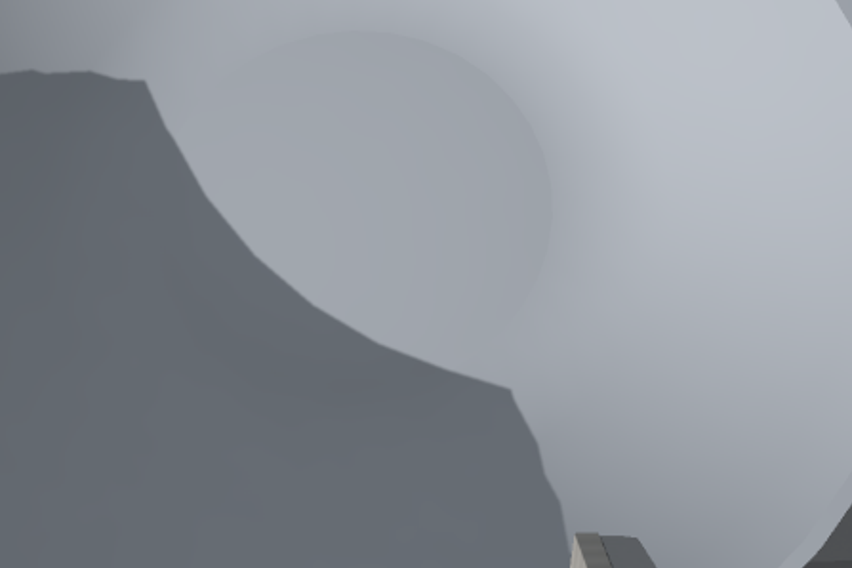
Operator: How far must the end effector move forward until its tips are level with point [772, 42]? Report lengths in centimetres. Format: JSON
Robot: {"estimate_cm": 6.5}
Operator: How far are the tips of the gripper jaws from the bowl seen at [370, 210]? Report lengths in centimetres. Format: JSON
Robot: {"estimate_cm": 9.4}
Operator: Give the horizontal offset in the image from the fingertips to point [772, 42]. Report lengths in centimetres. Format: JSON Count right as positive.
Robot: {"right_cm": 8.3}
